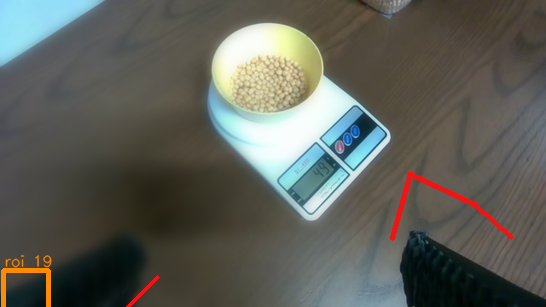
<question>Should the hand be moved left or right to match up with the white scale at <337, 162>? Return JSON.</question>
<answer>{"estimate": "right"}</answer>
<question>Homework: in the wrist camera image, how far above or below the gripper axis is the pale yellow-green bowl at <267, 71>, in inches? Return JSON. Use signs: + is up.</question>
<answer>{"up_in": 0.6}</answer>
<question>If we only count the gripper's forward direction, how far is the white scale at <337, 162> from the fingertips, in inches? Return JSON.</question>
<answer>{"estimate_in": 8.5}</answer>
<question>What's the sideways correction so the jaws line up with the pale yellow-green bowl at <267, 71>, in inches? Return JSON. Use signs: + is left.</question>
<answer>{"left_in": 0.4}</answer>
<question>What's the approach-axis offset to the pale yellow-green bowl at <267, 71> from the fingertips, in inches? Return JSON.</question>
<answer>{"estimate_in": 10.6}</answer>
